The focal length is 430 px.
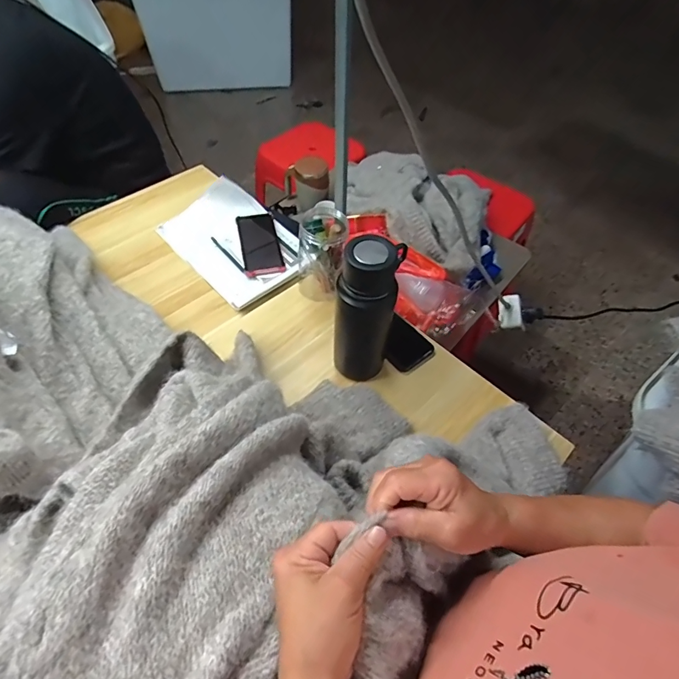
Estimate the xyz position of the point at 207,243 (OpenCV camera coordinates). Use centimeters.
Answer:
(-26.8, -19.4, 87.0)

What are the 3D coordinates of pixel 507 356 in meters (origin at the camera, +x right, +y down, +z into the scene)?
(0.614, 0.063, 1.575)

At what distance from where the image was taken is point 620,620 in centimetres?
24.2

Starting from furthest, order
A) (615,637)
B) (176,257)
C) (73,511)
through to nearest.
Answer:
(176,257) > (73,511) > (615,637)

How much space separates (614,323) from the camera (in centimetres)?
168.5

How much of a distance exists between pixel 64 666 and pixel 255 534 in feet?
0.45

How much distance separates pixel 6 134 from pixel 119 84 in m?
0.27

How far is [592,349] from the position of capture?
159.3 cm

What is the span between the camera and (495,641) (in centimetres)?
27.4

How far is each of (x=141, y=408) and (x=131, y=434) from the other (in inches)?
5.68

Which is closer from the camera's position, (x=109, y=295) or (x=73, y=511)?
(x=73, y=511)

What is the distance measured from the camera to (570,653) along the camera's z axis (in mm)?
243

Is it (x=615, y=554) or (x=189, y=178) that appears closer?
(x=615, y=554)

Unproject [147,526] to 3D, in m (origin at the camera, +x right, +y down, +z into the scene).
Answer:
(-0.146, 0.142, 0.327)

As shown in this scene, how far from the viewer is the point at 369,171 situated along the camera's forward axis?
109.2cm

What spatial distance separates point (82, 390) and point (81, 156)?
0.61 m

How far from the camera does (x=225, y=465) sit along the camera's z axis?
35.9cm

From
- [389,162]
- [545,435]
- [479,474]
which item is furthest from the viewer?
[389,162]

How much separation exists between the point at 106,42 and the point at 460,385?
4.537ft

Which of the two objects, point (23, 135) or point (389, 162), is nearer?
point (23, 135)

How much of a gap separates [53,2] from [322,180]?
1.29 m

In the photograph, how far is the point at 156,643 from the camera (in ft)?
0.93

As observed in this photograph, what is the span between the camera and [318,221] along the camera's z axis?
0.71 m
